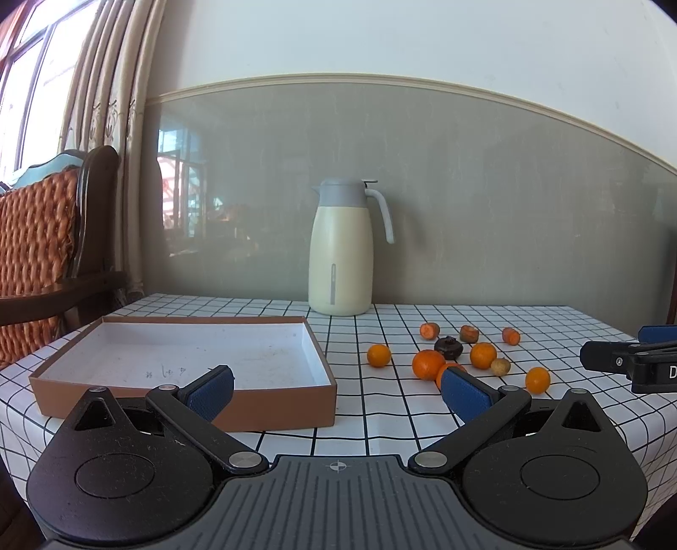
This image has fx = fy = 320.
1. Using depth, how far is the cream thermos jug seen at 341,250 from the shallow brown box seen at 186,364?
353mm
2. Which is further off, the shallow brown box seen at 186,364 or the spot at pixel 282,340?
the spot at pixel 282,340
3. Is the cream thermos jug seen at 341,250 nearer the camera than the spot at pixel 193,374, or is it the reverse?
the spot at pixel 193,374
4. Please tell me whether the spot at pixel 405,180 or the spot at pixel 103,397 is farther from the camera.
the spot at pixel 405,180
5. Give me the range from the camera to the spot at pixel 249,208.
735mm
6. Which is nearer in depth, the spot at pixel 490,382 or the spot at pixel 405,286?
the spot at pixel 490,382
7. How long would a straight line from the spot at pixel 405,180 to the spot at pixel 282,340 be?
483mm
